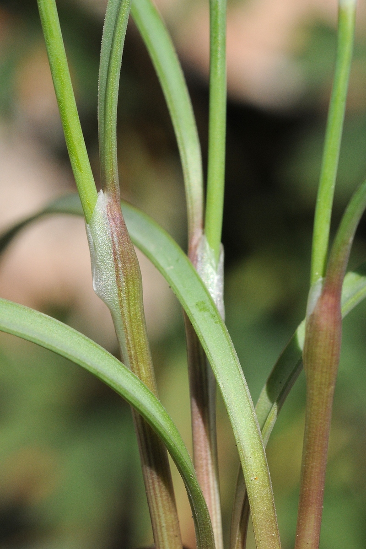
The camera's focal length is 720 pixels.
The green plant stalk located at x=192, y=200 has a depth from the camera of 9 centimetres.
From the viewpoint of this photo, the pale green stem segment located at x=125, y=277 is 7 centimetres away.
